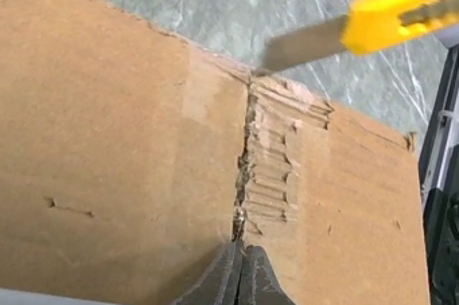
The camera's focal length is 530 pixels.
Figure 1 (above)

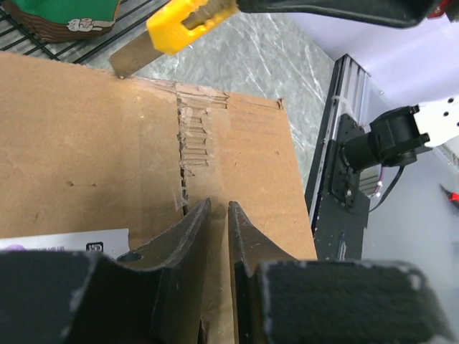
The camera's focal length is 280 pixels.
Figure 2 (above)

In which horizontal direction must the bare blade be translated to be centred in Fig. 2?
right
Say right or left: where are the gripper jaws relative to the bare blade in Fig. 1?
left
